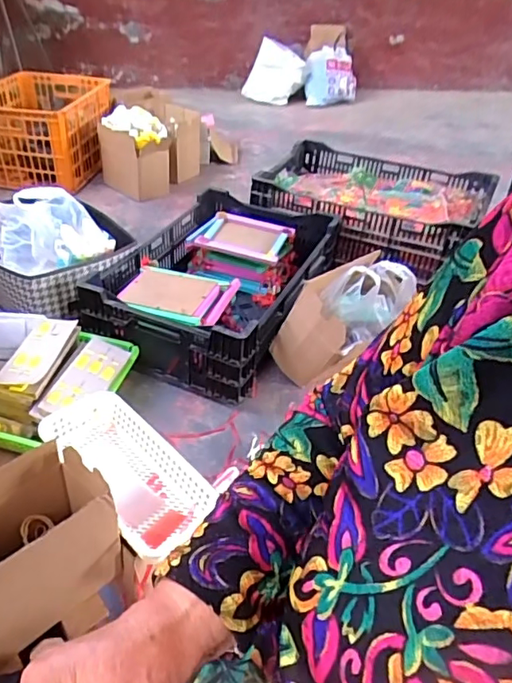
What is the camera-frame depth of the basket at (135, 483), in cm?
74.8
